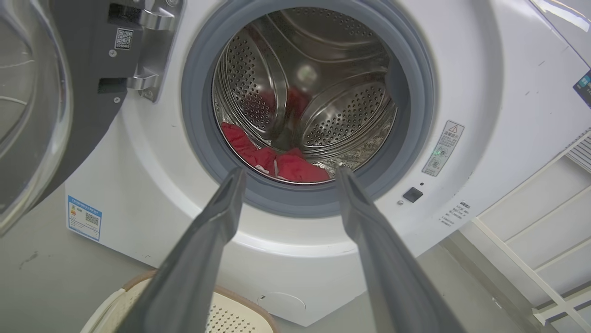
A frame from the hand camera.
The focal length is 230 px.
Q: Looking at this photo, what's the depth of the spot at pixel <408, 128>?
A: I'd say 30.8 cm.
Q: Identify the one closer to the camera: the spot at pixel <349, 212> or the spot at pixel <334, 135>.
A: Looks like the spot at pixel <349, 212>.
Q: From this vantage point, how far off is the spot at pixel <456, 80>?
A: About 27.0 cm from the camera.
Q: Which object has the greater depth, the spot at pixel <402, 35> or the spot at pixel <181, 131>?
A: The spot at pixel <181, 131> is the more distant one.
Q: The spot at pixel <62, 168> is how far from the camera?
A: The camera is 24.4 cm from the spot at pixel <62, 168>.
